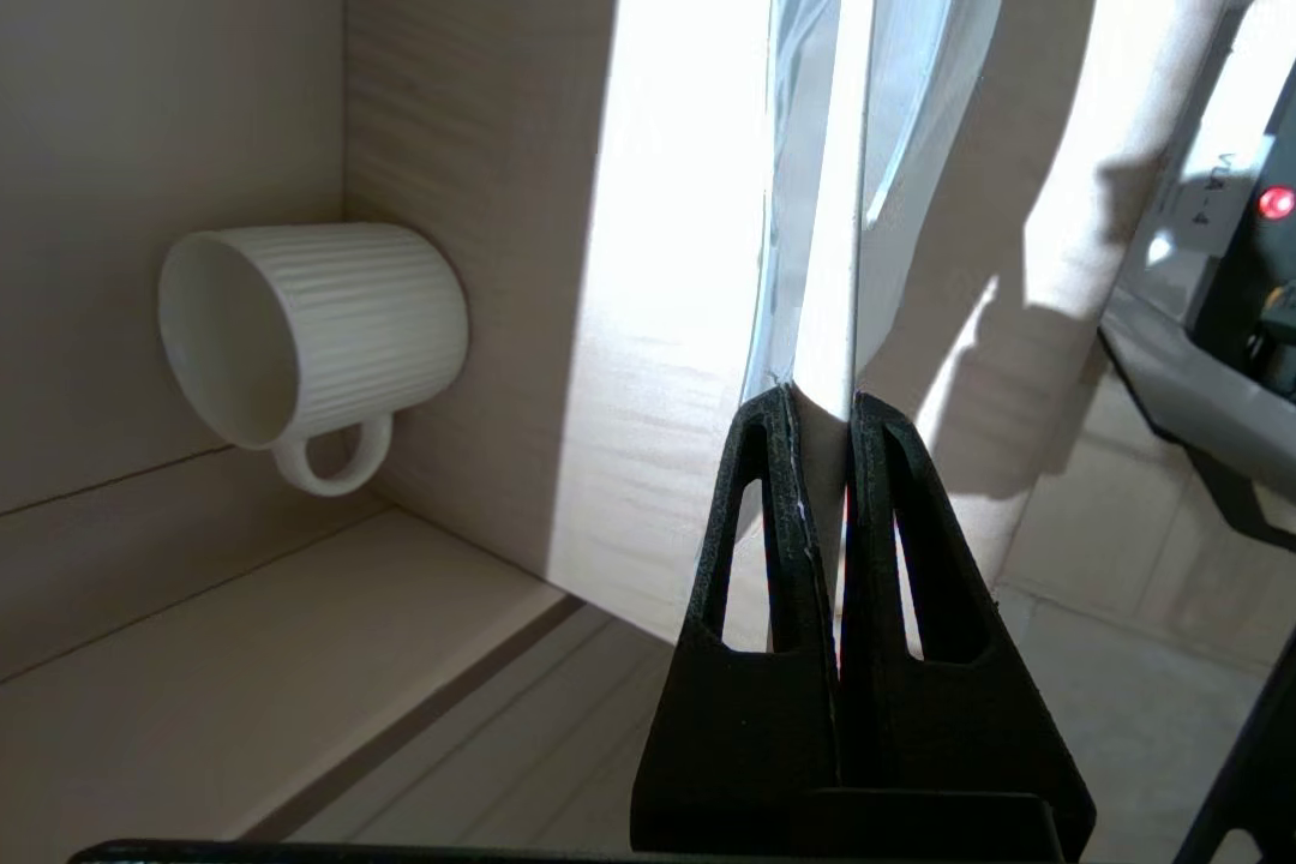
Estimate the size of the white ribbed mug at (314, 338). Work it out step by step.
Physical size ~ 12.2 cm
Endpoints: (309, 225), (322, 496)
Size in pixels = sqrt((322 - 309)**2 + (496 - 225)**2) = 271 px
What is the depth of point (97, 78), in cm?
28.7
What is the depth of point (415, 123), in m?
0.360
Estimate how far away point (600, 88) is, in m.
0.318
